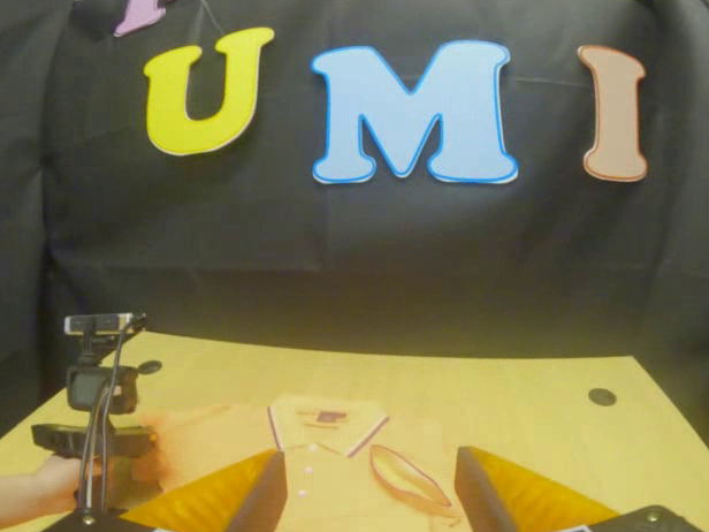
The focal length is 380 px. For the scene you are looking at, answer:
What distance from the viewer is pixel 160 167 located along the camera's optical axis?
2.235ft

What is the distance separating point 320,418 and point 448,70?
2.210 ft

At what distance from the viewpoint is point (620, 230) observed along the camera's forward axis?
1.798 ft

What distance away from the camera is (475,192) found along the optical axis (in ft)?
1.940

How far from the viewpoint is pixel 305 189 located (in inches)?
25.42

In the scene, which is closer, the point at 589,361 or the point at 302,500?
the point at 302,500

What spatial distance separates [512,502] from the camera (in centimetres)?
8.7

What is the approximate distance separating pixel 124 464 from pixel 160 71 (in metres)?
0.851

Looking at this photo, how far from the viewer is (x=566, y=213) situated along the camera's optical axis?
0.566 metres

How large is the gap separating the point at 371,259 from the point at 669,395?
76.9 cm

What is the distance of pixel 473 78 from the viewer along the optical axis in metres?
0.539

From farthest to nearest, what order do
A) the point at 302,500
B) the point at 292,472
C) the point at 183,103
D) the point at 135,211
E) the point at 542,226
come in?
the point at 135,211
the point at 183,103
the point at 542,226
the point at 292,472
the point at 302,500

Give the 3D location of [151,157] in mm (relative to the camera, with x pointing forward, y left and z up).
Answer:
(678, 437, 275)

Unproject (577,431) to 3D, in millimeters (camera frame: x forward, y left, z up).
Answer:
(418, -329, -270)

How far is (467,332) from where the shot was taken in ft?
2.147

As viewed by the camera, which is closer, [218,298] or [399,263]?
[399,263]

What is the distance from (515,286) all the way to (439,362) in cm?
21.1

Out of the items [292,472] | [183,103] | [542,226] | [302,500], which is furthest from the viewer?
[183,103]

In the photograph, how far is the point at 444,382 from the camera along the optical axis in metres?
0.579

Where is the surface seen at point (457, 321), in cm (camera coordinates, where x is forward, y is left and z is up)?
(65.3, -19.0, -11.5)

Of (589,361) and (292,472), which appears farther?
(589,361)

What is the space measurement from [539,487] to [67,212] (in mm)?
1090

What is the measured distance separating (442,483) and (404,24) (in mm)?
824
